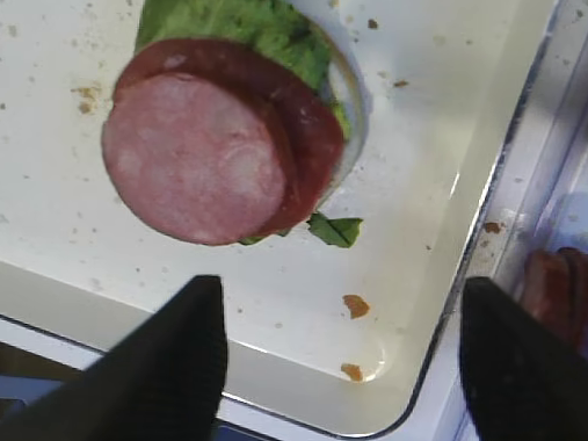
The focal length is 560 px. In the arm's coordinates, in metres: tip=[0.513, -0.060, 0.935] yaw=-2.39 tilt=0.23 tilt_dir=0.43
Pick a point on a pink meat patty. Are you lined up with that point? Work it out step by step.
Pink meat patty: pixel (196, 157)
Spot straight below the gripper: (404, 162)
Gap right in the image ≈ -0.065 m
Gap up in the image ≈ 0.011 m
Image right, in the arm's axes = (cos(yaw), sin(yaw)) = (cos(-2.39), sin(-2.39)) = (-0.731, -0.683)
Image up, in the arm's axes = (-sin(yaw), cos(yaw)) = (0.683, -0.731)
Move = gap right * image right + gap up * image up = -0.065 * (-0.731, -0.683) + 0.011 * (0.683, -0.731) = (0.055, 0.036) m
Goal = tip + move = (0.513, -0.060) + (0.055, 0.036) = (0.568, -0.024) m
Length of the move = sqrt(0.055^2 + 0.036^2) = 0.066 m
Lined up (within 0.02 m)? 0.066 >= 0.02, so no
